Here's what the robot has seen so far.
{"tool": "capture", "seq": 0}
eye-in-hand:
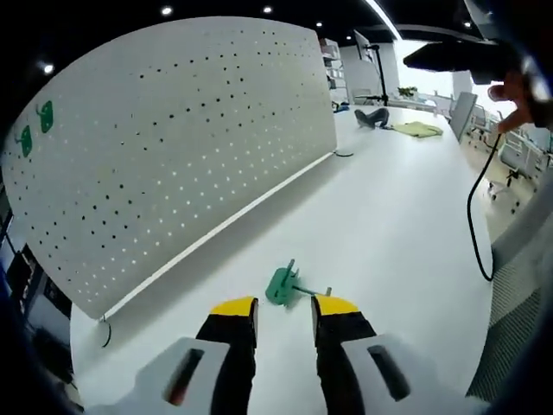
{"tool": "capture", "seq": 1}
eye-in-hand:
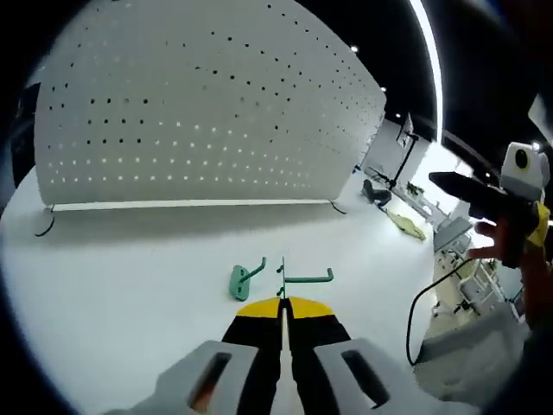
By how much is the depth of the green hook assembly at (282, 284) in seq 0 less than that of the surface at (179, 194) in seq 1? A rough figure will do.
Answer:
63 millimetres
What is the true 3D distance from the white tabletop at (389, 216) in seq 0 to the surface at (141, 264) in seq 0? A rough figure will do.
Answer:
388 millimetres
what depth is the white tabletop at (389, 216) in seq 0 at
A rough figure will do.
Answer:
242 millimetres
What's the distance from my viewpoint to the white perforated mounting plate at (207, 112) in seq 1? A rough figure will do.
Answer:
200 millimetres
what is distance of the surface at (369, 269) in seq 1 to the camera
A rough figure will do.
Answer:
322 millimetres
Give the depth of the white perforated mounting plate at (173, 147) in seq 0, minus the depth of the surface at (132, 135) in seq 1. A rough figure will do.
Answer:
55 millimetres
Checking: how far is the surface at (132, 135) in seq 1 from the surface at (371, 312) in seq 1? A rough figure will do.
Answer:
413 millimetres
